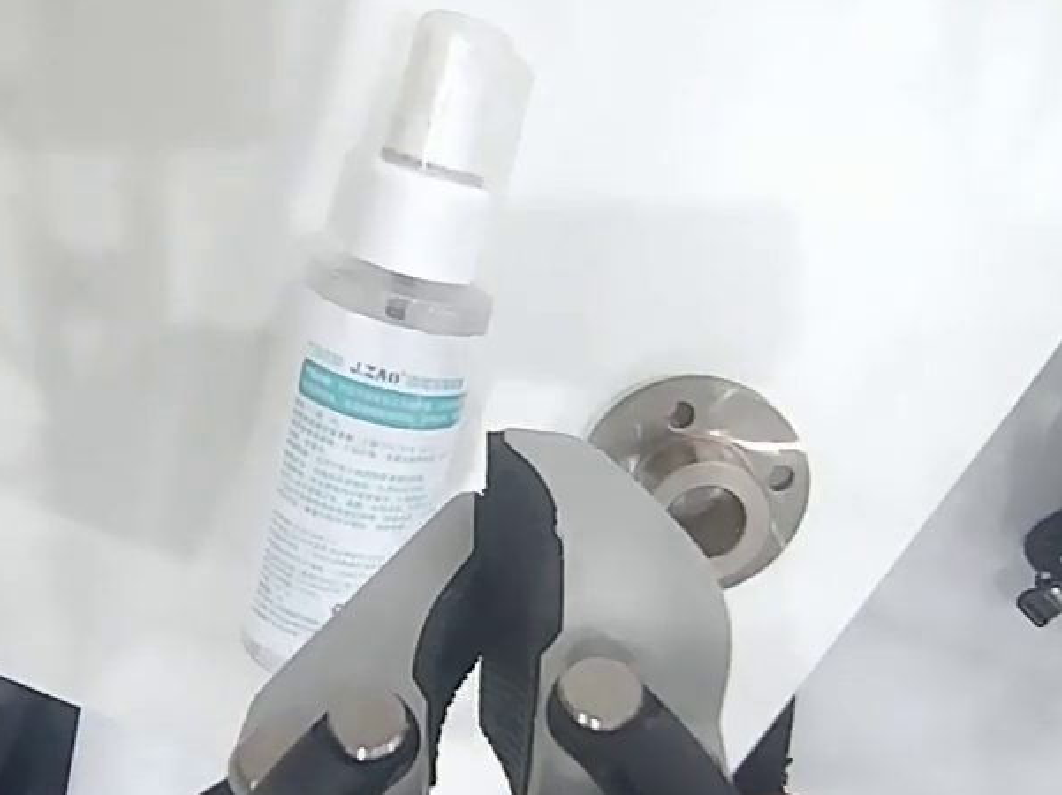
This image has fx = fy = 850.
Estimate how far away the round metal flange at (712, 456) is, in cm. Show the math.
Physical size ≈ 5.2 cm
Edge pixels: (647, 386), (791, 541)
Size in the image = √((791 - 647)² + (541 - 386)²) = 212 px
Distance = focal length · physical size / size in the image = 850 · 5.2 / 212 = 20.8 cm
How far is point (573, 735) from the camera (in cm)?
8.5
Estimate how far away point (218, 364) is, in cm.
20.9
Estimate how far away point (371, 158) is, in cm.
18.7
